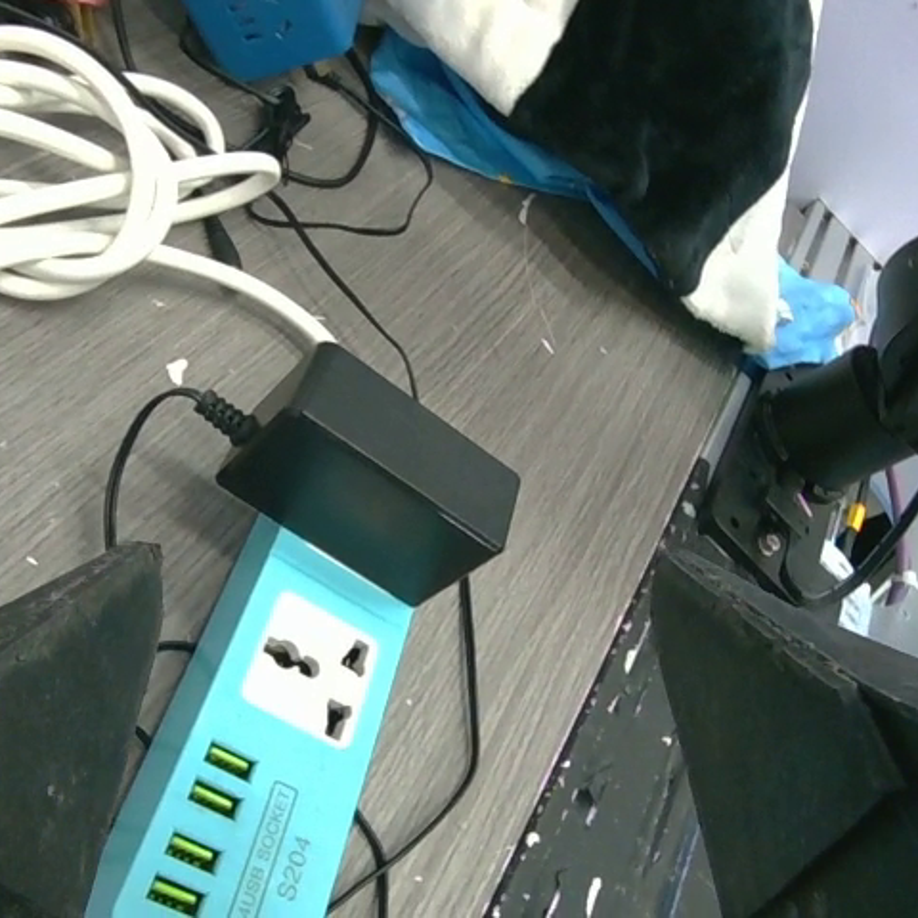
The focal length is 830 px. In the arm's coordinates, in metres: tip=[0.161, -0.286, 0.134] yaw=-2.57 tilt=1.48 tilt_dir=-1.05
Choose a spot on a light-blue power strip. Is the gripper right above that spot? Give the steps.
Light-blue power strip: at (230, 832)
Where the gripper would land: (244, 692)
Error right in the image ≈ 0.000 m
Error up in the image ≈ -0.033 m
Image right, in the arm's axes = (cos(yaw), sin(yaw)) = (cos(-2.57), sin(-2.57)) = (-0.841, -0.541)
Image up, in the arm's axes = (-sin(yaw), cos(yaw)) = (0.541, -0.841)
Move = error right · image right + error up · image up = 0.000 · (-0.841, -0.541) + (-0.033) · (0.541, -0.841) = (-0.018, 0.028) m
Goal = tip + move = (0.161, -0.286) + (-0.018, 0.028) = (0.143, -0.258) m
Length of the move = √((-0.018)² + 0.028²) = 0.033 m
Lined up (within 0.02 m)? 0.033 ≥ 0.02, so no
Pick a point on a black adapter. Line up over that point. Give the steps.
Black adapter: at (360, 469)
Where the gripper would land: (244, 692)
Error right in the image ≈ 0.009 m
Error up in the image ≈ 0.048 m
Image right, in the arm's axes = (cos(yaw), sin(yaw)) = (cos(-2.57), sin(-2.57)) = (-0.841, -0.541)
Image up, in the arm's axes = (-sin(yaw), cos(yaw)) = (0.541, -0.841)
Move = error right · image right + error up · image up = 0.009 · (-0.841, -0.541) + 0.048 · (0.541, -0.841) = (0.018, -0.045) m
Goal = tip + move = (0.161, -0.286) + (0.018, -0.045) = (0.179, -0.331) m
Length of the move = √(0.018² + (-0.045)²) = 0.048 m
Lined up before the move (within 0.02 m)? 0.048 ≥ 0.02, so no
